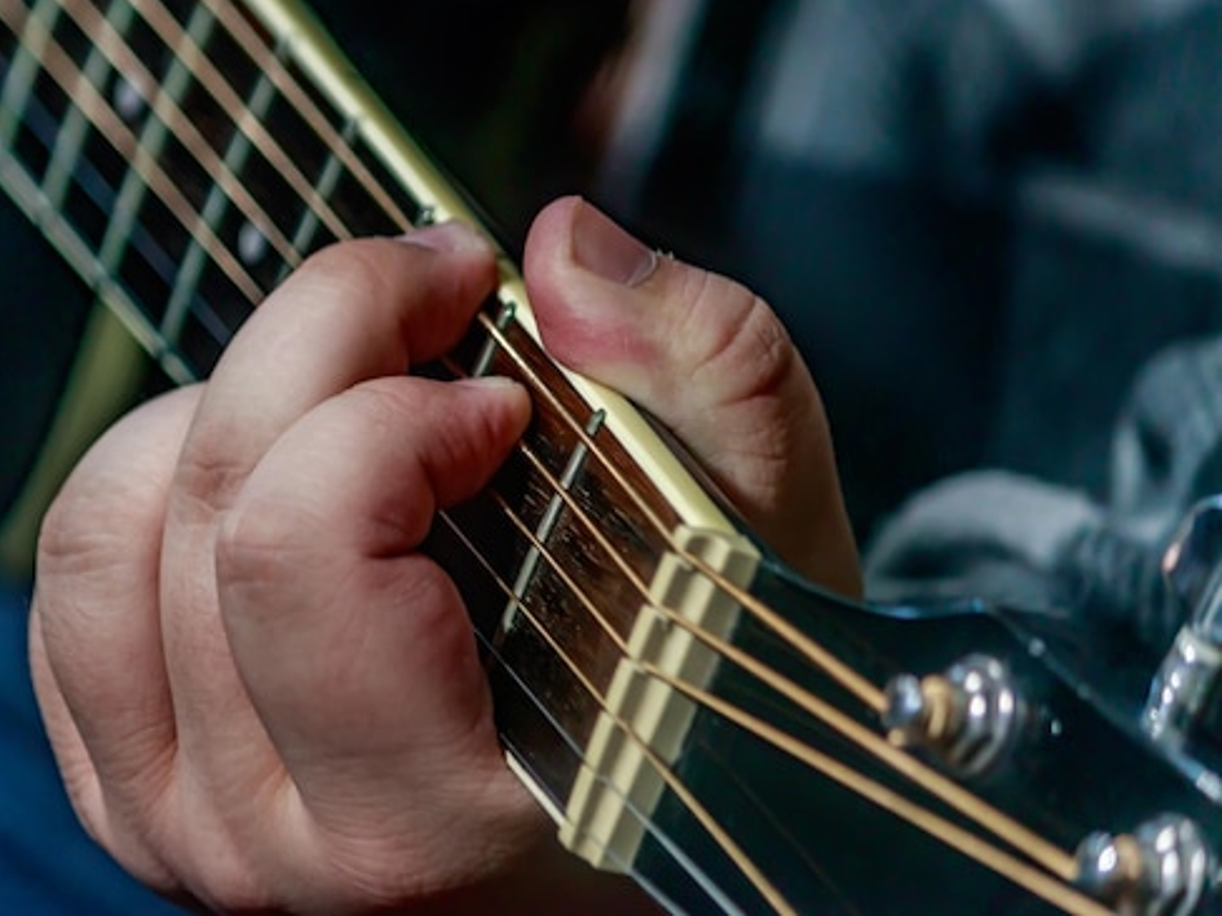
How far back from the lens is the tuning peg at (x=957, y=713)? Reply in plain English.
About 0.362 m.
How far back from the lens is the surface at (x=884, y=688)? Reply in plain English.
About 0.372 m.
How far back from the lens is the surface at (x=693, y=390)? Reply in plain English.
About 0.432 m.
